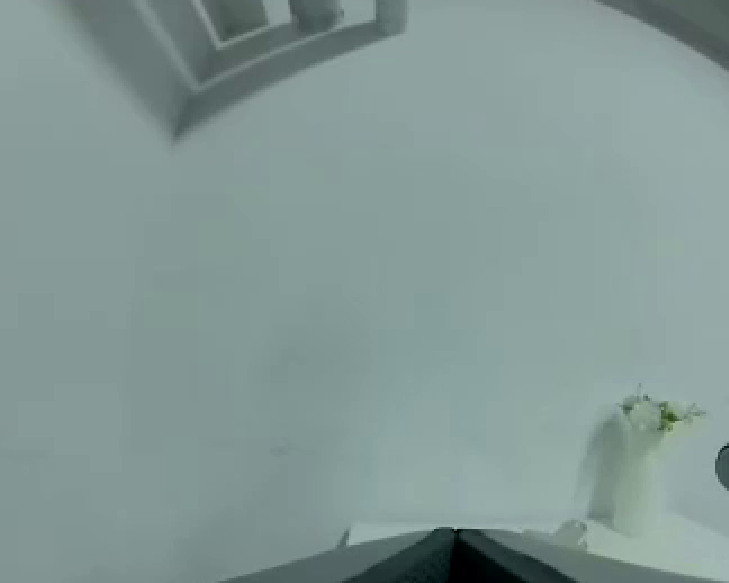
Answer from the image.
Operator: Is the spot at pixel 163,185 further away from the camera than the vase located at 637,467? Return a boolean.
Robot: true
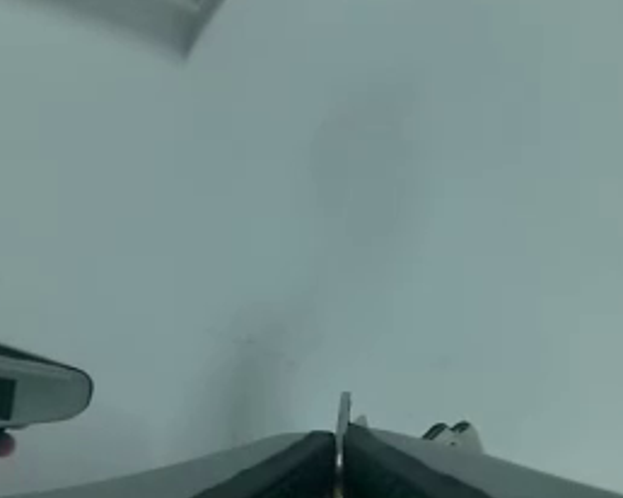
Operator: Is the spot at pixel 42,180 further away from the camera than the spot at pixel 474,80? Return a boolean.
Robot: true
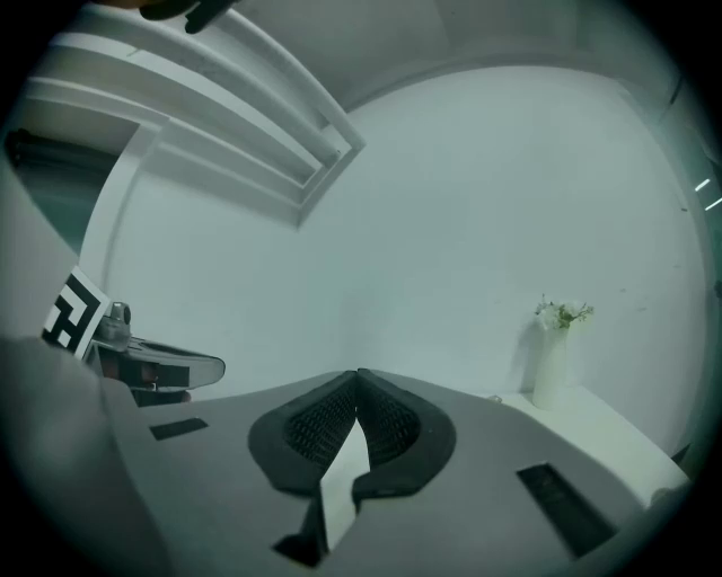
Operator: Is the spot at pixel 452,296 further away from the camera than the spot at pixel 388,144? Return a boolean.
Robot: false
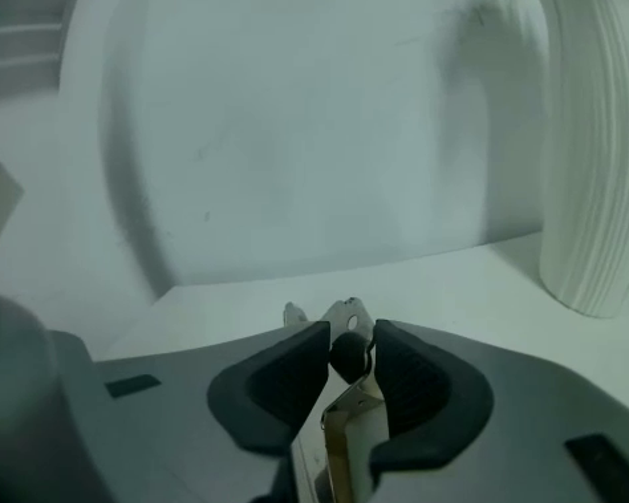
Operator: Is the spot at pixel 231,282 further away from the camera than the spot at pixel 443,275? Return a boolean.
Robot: true
